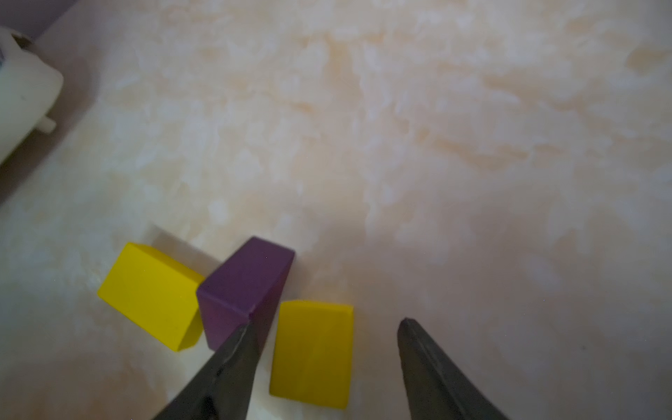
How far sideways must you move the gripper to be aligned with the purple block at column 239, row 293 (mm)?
left: 39 millimetres
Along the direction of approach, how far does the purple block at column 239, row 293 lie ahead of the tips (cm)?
1.3 centimetres
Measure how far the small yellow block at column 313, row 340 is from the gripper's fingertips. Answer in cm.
0.8 centimetres
